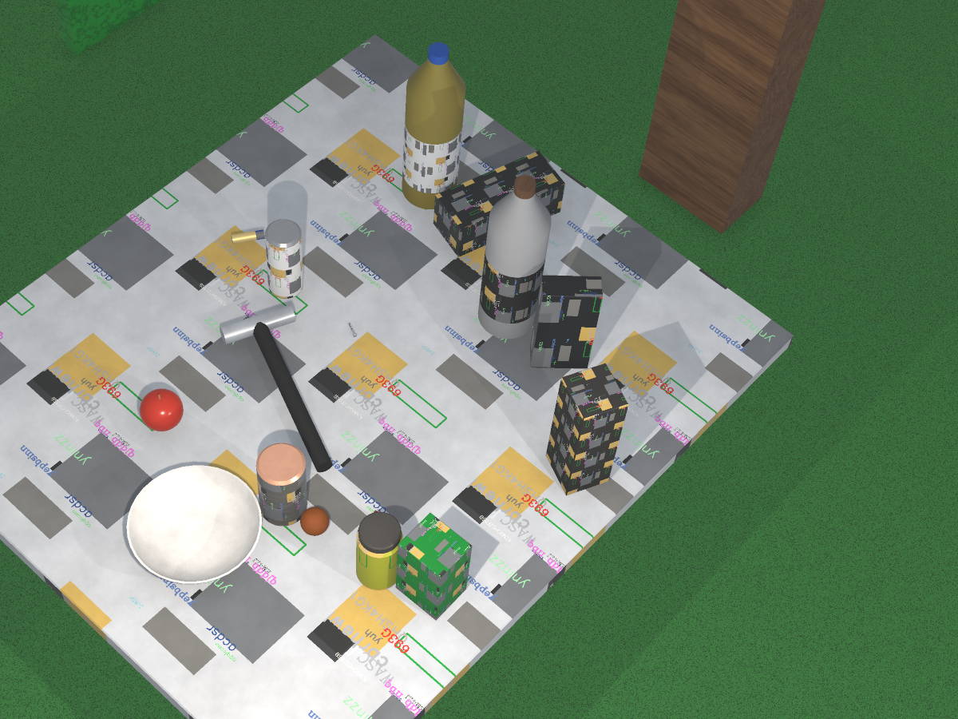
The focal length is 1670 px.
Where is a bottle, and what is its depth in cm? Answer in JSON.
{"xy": [433, 129], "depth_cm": 248.3}
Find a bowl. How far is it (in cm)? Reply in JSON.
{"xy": [194, 524], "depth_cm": 229.7}
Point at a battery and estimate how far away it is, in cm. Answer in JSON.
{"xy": [247, 236], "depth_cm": 256.9}
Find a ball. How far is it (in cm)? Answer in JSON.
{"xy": [314, 521], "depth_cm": 227.5}
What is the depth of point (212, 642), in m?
2.21
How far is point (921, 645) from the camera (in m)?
3.29
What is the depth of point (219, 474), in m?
2.31
